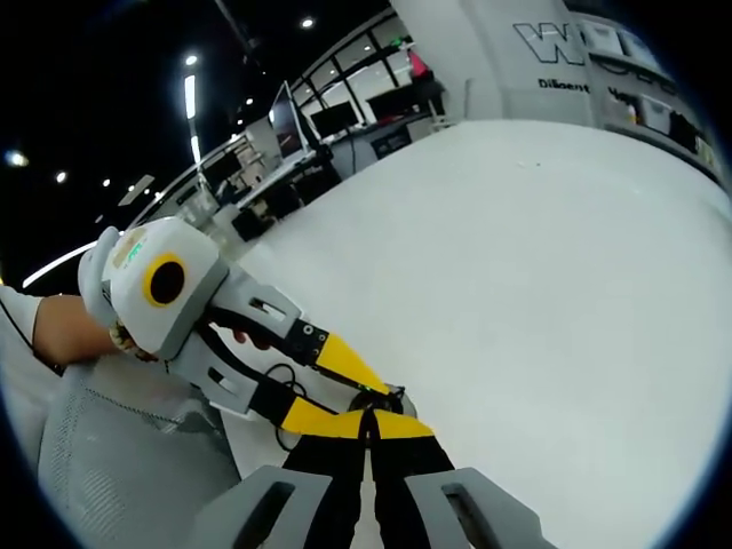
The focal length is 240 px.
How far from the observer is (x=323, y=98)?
11.113ft

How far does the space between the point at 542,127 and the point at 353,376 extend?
2.908 ft

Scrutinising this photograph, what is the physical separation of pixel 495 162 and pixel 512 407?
1.414 ft

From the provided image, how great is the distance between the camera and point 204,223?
13.548ft

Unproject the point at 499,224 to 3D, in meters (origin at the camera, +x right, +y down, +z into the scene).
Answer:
(0.146, -0.075, 0.236)

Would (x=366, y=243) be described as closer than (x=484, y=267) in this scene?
No

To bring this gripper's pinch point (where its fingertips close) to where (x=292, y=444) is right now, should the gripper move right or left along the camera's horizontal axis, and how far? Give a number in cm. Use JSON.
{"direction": "left", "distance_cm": 6.2}

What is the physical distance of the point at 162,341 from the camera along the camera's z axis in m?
0.097

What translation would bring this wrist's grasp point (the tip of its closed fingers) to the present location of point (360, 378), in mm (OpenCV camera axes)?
(-9, -13, 5)

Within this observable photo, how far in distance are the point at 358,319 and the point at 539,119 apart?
1122mm

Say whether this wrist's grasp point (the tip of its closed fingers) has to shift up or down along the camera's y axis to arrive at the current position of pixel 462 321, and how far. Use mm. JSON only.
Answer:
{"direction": "up", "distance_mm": 39}

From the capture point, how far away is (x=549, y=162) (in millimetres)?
304

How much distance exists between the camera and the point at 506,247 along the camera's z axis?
0.208m

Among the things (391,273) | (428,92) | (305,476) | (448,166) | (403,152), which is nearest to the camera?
(305,476)

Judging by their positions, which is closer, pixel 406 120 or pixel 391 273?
pixel 391 273

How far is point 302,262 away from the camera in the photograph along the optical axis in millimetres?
349

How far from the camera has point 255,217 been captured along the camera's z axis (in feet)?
10.408

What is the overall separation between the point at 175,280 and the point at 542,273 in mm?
260

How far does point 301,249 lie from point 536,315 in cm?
34.6

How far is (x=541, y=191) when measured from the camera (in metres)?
0.251

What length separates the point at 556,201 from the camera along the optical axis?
224mm

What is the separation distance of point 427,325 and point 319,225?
31.9cm

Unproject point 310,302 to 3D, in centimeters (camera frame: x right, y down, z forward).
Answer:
(-6.6, 1.3, 26.7)

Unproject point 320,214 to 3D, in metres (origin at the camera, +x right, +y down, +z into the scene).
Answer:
(-0.100, -0.161, 0.481)

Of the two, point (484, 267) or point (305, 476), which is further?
point (484, 267)

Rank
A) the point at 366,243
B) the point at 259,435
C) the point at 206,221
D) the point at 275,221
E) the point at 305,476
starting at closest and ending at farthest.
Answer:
the point at 305,476, the point at 259,435, the point at 366,243, the point at 275,221, the point at 206,221

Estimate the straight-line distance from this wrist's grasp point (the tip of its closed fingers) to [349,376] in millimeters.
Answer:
21
